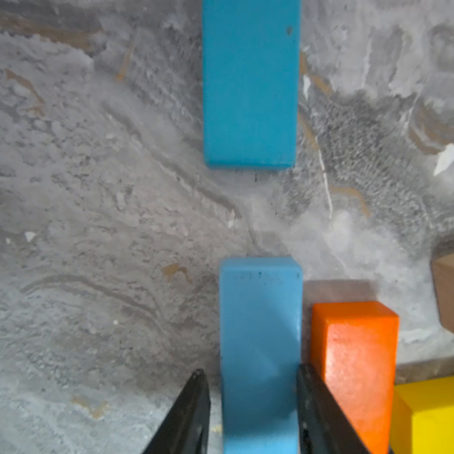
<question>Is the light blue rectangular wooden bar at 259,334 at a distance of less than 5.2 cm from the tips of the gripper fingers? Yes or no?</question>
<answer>Yes</answer>
